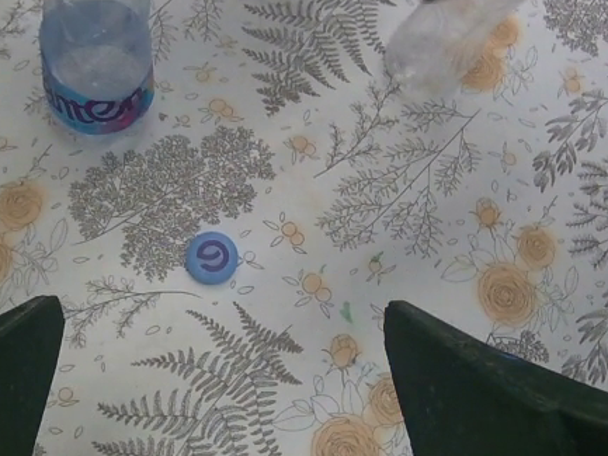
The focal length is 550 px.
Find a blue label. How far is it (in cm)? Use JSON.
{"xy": [91, 117], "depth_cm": 29.7}
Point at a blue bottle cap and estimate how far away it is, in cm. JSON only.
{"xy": [214, 260], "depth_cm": 32.3}
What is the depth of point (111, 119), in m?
0.304
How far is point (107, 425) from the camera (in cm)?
29.9
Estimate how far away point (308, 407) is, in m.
0.315
